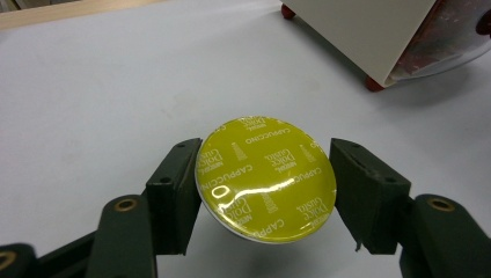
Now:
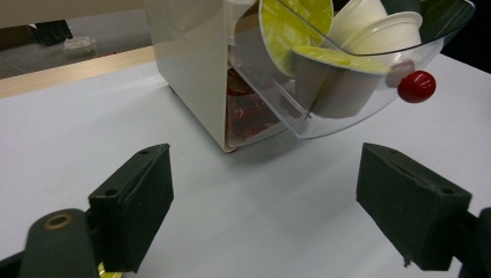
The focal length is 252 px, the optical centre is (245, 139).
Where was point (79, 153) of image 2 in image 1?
[191, 75]
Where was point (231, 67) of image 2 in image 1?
out of view
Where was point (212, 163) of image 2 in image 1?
[355, 102]
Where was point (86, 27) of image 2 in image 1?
out of view
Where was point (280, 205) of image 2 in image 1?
[459, 160]
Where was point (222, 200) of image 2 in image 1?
[380, 146]
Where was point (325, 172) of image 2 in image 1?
out of view
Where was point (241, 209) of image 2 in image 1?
[407, 158]
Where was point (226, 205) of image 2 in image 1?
[386, 152]
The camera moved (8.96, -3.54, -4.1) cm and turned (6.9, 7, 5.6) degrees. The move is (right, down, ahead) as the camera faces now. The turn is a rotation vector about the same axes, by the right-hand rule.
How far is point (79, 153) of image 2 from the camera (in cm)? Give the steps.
Same point in image 1: (191, 75)
Lens distortion: small
With the camera's turn undone = (191, 75) rotated by (-6.9, -7, -5.6) degrees = (155, 112)
Shift in x = 155 - 79 = 76 px
Pixels from centre = 155 - 245 = -90 px
Depth = (focal length * move right - pixels from centre * move ahead) / shift = (252 * 8.96 - (-90) * (-4.1)) / 76 = (2257.92 - 369) / 76 = 1888.92 / 76 = 24.9 cm
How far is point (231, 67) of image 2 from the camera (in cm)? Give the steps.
Same point in image 1: out of view, so can't triangulate
Estimated depth ≈ 17.2 cm
